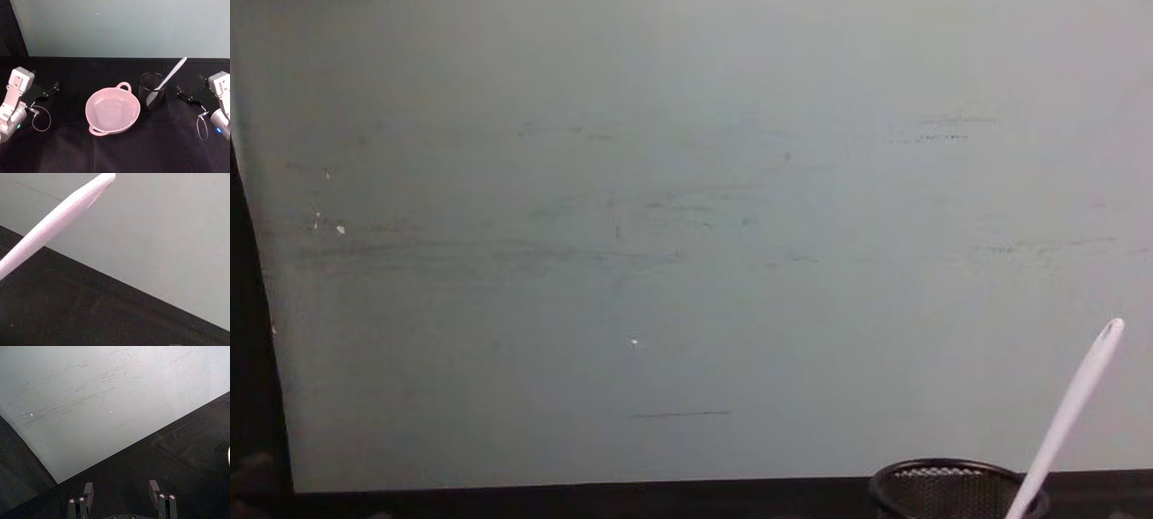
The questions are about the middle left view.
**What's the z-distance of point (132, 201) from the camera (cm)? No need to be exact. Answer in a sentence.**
The range from the camera to point (132, 201) is 71 centimeters.

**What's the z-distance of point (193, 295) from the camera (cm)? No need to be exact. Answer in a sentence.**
The range from the camera to point (193, 295) is 78 centimeters.

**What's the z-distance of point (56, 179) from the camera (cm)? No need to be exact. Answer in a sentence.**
The range from the camera to point (56, 179) is 72 centimeters.

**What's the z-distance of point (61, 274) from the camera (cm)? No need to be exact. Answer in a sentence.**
The range from the camera to point (61, 274) is 41 centimeters.

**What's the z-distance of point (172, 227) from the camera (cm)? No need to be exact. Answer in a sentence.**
The range from the camera to point (172, 227) is 72 centimeters.

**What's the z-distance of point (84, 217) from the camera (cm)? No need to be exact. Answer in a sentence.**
The range from the camera to point (84, 217) is 75 centimeters.

